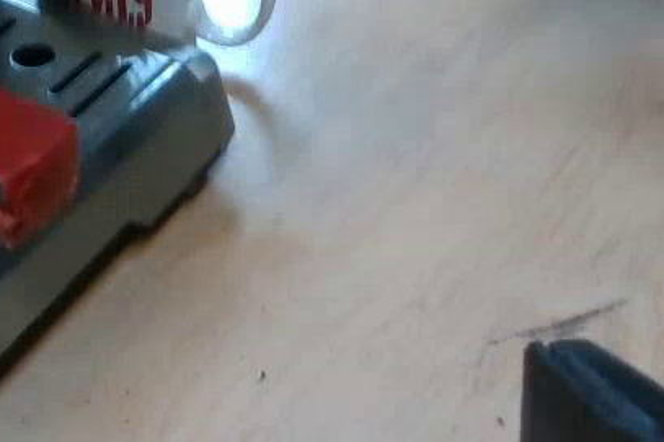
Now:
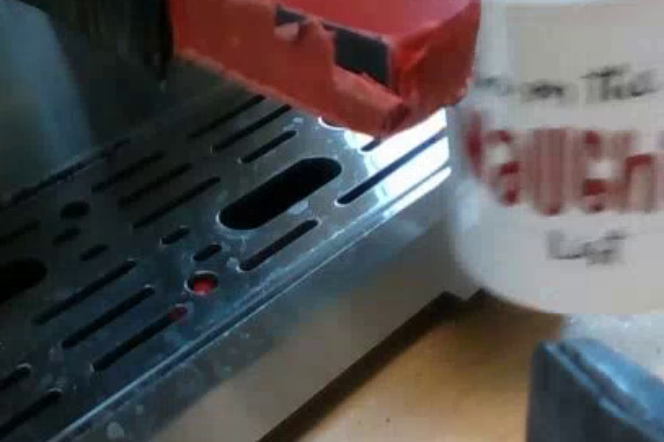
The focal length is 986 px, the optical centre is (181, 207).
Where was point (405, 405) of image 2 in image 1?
[102, 323]
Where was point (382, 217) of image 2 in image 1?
hidden
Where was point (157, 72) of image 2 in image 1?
out of view
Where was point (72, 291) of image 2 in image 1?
out of view
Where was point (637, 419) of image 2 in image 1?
on the gripper
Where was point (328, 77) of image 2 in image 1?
out of view
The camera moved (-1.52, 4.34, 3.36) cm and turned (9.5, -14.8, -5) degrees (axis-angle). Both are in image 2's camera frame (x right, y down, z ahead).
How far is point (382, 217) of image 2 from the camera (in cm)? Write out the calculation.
Match in image 1: hidden, so can't triangulate
Estimated depth ≈ 33.5 cm
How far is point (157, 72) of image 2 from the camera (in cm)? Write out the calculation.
Match in image 1: out of view, so can't triangulate
Estimated depth ≈ 16.5 cm
